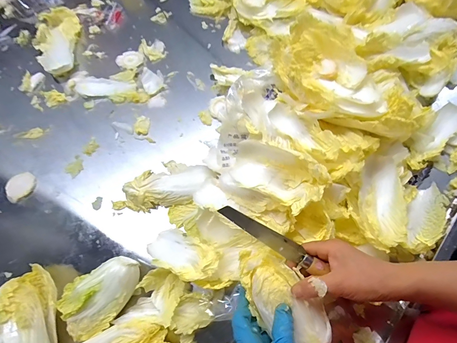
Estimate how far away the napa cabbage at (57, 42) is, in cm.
51.0
